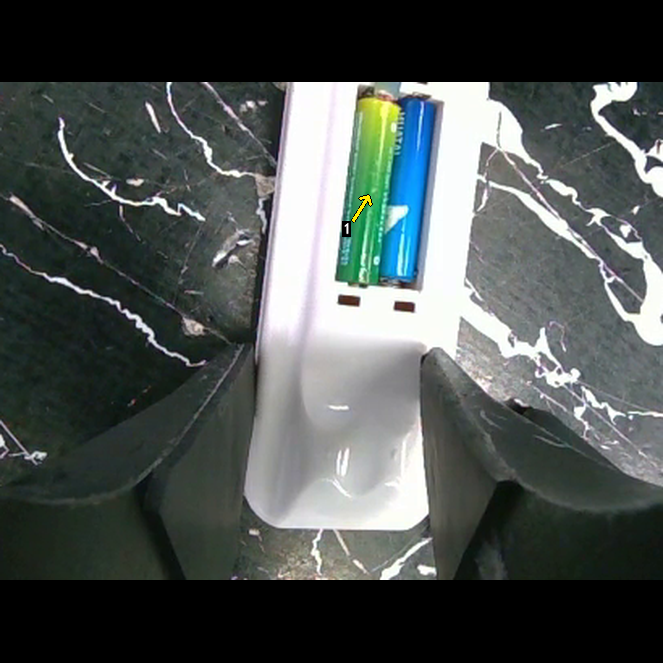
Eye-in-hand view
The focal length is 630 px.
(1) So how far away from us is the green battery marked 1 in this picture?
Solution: around 14.3 cm
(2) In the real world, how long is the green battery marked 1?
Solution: around 4.3 cm
